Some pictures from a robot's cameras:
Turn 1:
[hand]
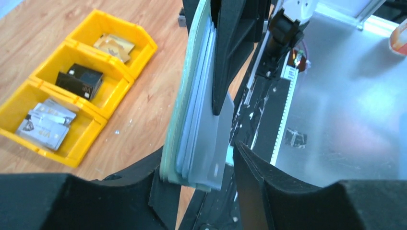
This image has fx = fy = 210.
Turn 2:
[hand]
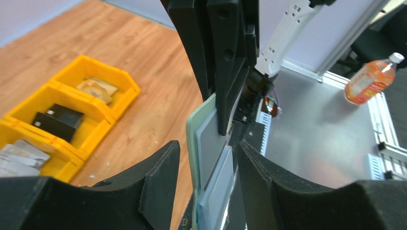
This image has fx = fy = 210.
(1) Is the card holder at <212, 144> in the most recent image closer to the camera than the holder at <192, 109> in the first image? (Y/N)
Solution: N
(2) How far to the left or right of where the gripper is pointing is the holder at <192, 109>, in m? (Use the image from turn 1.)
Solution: 0.006 meters left
